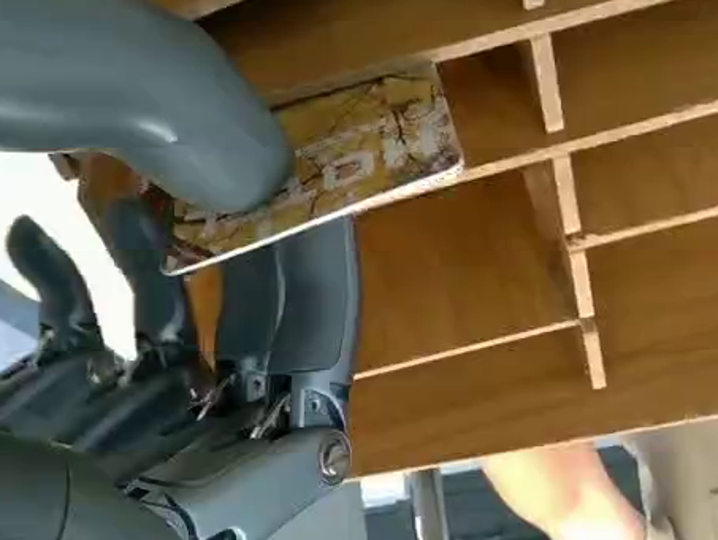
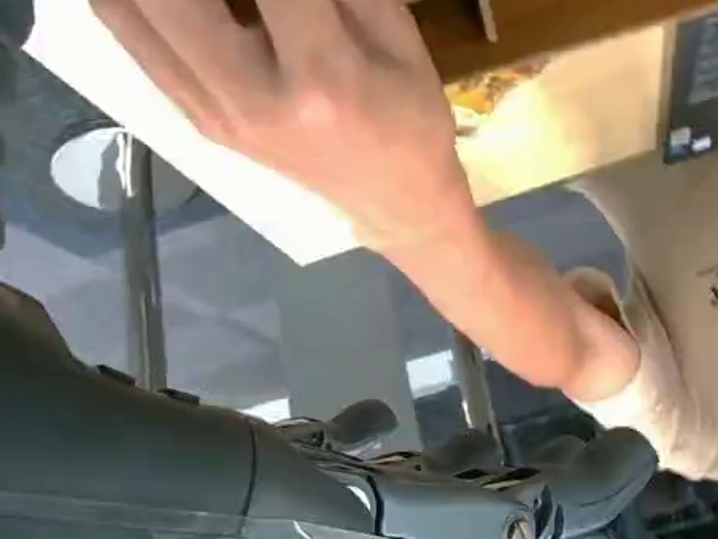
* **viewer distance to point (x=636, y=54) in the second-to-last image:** 0.16 m
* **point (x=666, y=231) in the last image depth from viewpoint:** 0.65 m
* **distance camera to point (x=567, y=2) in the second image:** 0.27 m
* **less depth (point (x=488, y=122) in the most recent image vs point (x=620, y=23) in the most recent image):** point (x=620, y=23) in the most recent image
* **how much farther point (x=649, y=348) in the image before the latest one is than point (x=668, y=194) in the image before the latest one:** 0.03 m
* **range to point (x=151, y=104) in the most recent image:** 0.45 m
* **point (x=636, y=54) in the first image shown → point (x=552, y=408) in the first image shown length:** 0.10 m
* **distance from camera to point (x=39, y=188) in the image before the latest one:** 0.25 m
